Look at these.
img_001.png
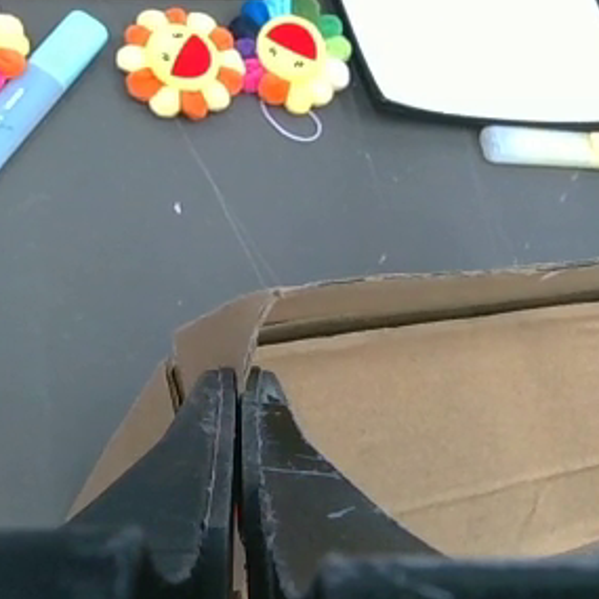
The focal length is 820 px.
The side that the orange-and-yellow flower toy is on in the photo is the left.
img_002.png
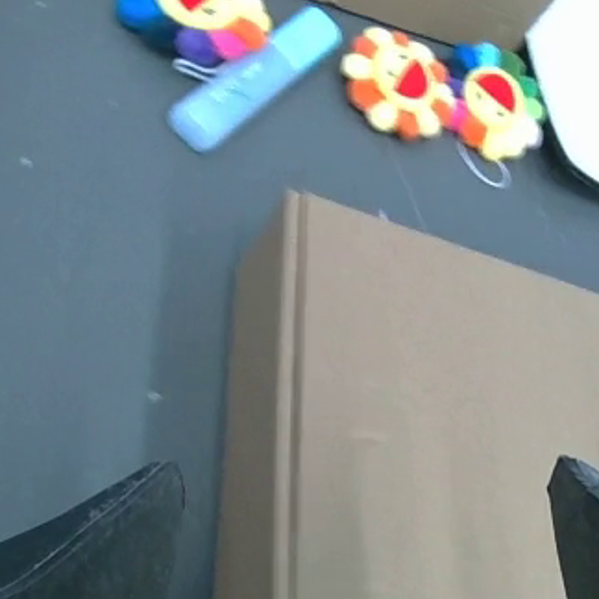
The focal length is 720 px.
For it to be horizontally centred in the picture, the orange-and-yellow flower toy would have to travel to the left.
